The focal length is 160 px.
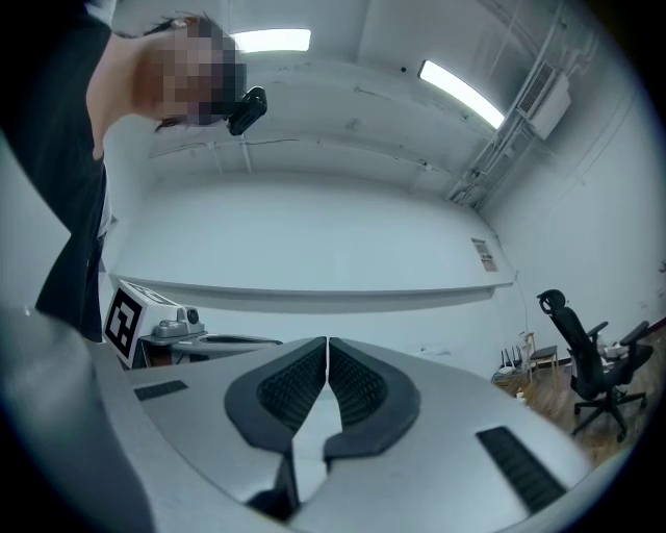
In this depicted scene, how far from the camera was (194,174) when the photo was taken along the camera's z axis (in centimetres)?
168.3

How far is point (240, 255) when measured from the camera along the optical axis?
126.4 cm

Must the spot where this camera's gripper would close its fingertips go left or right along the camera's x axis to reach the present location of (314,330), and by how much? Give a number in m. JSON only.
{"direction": "left", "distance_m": 0.124}

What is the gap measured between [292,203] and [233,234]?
0.70 meters

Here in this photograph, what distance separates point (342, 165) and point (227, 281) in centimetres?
191.9

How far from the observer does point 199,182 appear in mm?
1655

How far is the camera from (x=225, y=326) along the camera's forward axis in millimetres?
1109

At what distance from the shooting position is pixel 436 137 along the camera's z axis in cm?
164.3

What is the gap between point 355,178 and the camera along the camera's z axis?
207.7 centimetres

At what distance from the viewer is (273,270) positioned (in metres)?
1.25

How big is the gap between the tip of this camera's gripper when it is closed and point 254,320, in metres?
1.31

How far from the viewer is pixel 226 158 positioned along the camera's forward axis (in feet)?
5.28

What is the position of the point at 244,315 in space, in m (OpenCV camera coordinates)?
(-0.724, 0.462, 1.176)

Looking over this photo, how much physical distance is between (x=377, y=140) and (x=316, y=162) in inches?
34.65

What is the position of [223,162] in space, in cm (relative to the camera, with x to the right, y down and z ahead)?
(-143.1, -130.0, 165.1)

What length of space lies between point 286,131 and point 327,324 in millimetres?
2247

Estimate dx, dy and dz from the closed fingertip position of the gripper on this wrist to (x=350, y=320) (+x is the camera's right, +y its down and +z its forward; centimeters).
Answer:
(17.1, 45.4, 118.0)

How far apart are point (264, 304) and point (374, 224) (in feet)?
4.46

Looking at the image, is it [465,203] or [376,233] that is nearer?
[376,233]

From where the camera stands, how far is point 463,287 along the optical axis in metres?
1.46

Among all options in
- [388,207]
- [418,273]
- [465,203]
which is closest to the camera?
[418,273]

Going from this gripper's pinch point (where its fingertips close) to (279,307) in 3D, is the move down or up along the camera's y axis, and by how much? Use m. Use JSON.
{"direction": "down", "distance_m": 0.342}

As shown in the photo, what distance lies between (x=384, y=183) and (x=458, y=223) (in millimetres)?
1322

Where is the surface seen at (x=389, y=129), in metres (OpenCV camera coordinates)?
(0.768, -1.713, 1.634)

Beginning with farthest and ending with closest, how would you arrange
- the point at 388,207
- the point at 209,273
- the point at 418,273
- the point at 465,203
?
the point at 465,203
the point at 388,207
the point at 418,273
the point at 209,273

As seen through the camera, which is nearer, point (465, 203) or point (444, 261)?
point (444, 261)

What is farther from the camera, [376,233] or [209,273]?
[376,233]
